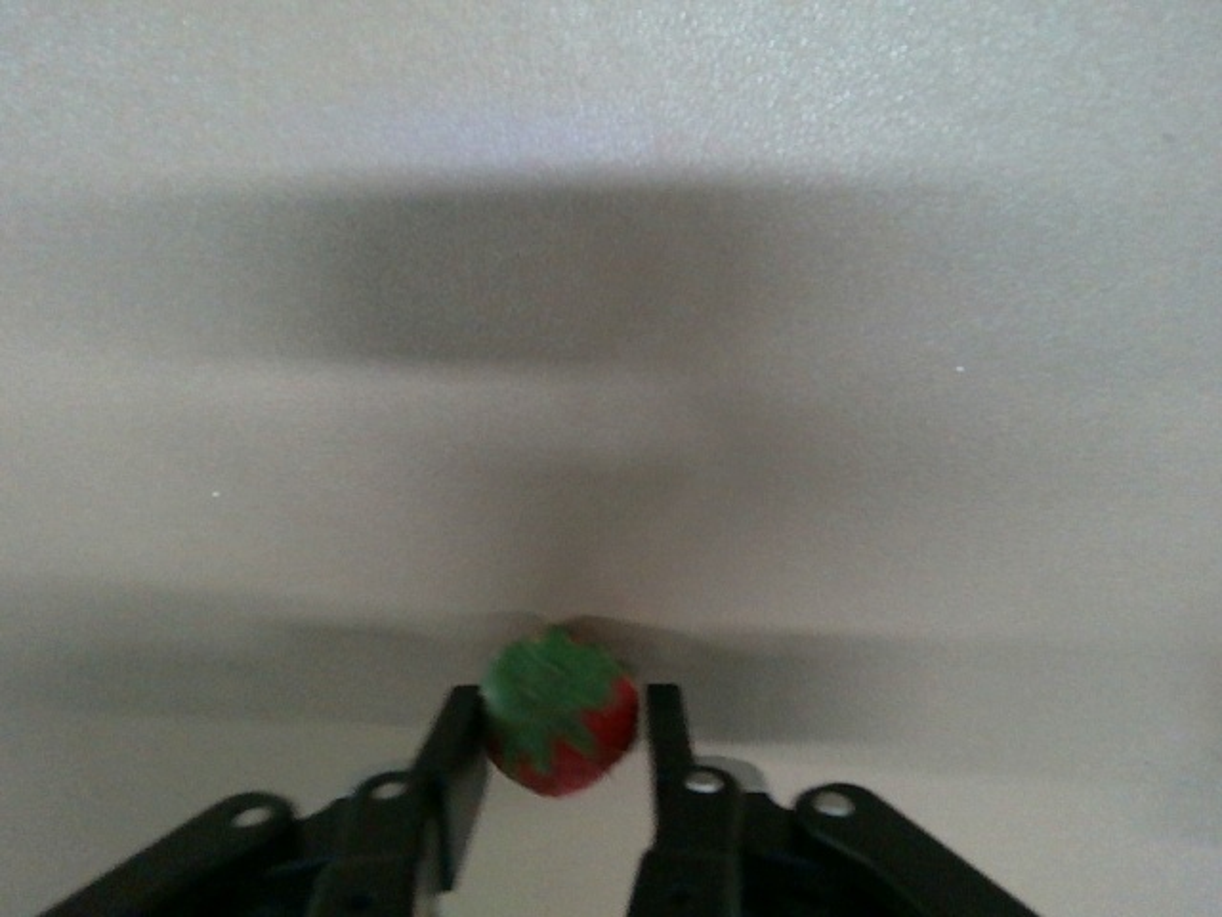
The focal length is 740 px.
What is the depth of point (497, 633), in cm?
16.0
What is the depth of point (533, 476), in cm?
14.5
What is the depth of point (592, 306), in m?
0.131
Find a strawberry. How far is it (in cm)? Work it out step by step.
Position in the image: (558, 719)
Edge pixels: (490, 663), (619, 759)
Apparent span = √((619 − 490)² + (759 − 663)²) = 161 px
Physical span ≈ 3.1 cm
Depth = focal length × physical span / apparent span = 740 × 3.1 / 161 = 14.2 cm
